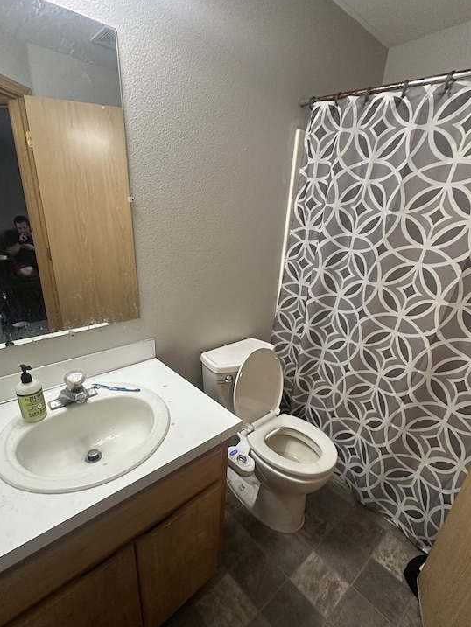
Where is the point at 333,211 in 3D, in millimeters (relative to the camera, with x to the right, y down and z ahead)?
(454, -469, 1519)

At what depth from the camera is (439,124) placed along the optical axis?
1.21m

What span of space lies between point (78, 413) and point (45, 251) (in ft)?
1.70

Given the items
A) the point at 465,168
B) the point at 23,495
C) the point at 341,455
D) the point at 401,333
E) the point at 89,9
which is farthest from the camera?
the point at 341,455

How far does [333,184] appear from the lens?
1.50 m

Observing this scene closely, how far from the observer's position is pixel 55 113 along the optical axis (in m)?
0.92

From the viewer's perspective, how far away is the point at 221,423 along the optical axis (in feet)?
2.98

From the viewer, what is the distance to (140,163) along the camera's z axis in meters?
1.10

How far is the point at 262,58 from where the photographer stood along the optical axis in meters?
1.34

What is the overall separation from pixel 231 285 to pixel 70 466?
100 centimetres

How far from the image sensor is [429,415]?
134 centimetres

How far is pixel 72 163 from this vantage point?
97cm

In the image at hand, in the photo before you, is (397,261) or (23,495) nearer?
(23,495)

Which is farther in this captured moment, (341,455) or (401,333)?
(341,455)

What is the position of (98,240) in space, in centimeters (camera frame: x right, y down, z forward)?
(-47, -24, 106)

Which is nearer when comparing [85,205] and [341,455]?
[85,205]

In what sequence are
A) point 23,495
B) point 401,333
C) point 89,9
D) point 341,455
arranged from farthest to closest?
point 341,455
point 401,333
point 89,9
point 23,495

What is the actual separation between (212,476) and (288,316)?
105cm

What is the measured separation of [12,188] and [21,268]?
0.22 m

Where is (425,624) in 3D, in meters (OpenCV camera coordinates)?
(0.67, 1.11, 1.06)

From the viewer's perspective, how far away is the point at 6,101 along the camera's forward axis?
2.75ft

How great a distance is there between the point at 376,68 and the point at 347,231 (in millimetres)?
1075

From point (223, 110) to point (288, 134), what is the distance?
15.9 inches
